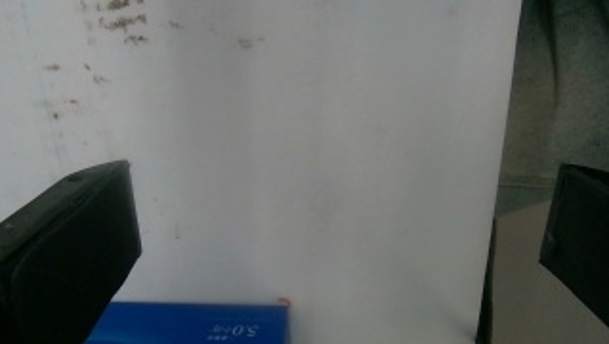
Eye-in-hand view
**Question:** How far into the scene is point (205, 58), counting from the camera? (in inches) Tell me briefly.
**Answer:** Estimated at 10.1 in.

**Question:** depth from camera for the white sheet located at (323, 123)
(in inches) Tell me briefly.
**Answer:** It's roughly 10.5 in from the lens.

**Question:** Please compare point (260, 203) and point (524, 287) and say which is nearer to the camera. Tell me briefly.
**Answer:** It's point (260, 203).

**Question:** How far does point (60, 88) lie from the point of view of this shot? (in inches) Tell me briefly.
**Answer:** 10.4 in, roughly.

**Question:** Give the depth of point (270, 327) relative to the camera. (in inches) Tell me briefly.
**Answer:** It's 11.7 in away.

